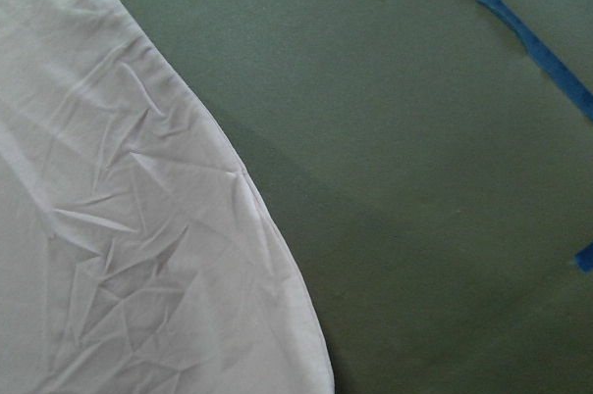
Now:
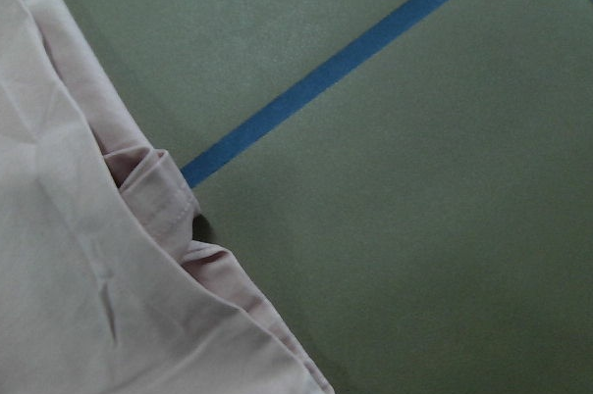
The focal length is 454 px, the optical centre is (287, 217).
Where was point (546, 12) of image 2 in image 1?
out of view
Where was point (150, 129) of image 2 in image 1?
out of view
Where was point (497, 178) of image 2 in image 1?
out of view
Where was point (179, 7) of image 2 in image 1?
out of view
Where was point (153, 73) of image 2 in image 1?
out of view
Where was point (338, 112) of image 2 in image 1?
out of view
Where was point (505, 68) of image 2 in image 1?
out of view
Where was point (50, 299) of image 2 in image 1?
out of view
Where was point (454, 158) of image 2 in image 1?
out of view
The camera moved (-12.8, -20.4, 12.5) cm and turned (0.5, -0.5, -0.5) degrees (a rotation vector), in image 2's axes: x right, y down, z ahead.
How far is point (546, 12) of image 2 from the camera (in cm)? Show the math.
Match in image 1: out of view, so can't triangulate
Estimated depth ≈ 17.7 cm
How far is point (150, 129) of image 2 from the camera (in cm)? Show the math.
Match in image 1: out of view, so can't triangulate
Estimated depth ≈ 19.2 cm
